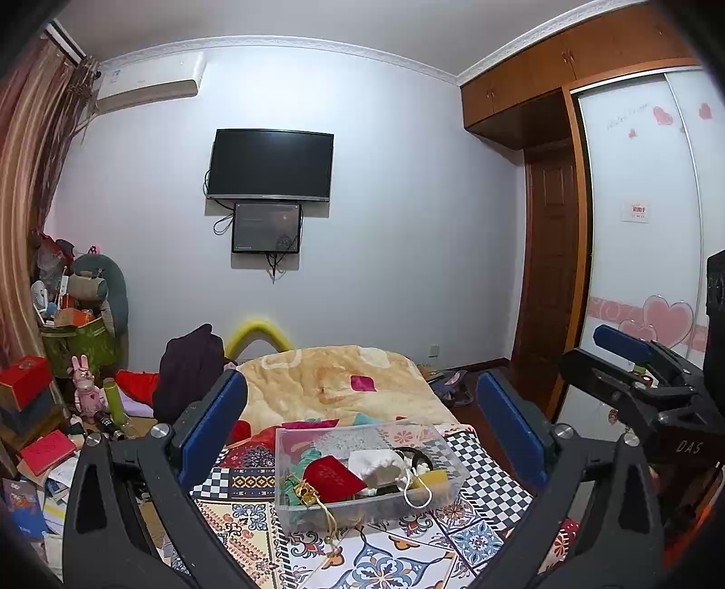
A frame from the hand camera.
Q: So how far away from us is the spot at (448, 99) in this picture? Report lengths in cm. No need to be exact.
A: It's about 180 cm away.
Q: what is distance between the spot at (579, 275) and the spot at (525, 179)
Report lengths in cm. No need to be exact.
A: Around 143 cm.
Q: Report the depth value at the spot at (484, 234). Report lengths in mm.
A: Looks like 2079 mm.
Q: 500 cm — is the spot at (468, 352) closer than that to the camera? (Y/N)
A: Y
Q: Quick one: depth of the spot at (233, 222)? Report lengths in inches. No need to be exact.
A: That's 56 in.
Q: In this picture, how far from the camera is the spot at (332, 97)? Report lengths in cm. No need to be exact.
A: It's about 153 cm away.
